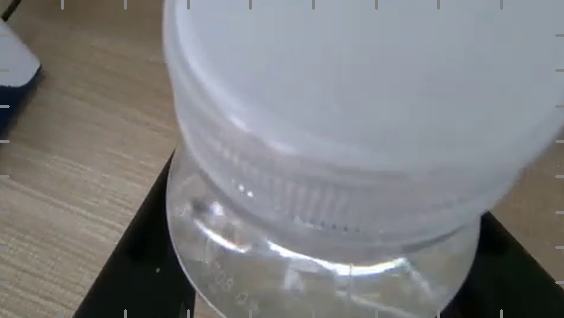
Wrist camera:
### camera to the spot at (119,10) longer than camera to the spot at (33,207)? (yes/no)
Yes.

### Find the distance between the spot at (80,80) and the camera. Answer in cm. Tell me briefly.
Maybe 28.5 centimetres.

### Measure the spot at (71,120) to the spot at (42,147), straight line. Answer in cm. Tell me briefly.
2.7 centimetres

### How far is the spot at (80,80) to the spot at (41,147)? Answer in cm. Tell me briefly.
Approximately 5.9 centimetres.

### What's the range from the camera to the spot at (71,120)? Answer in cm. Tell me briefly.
Maybe 27.1 centimetres.

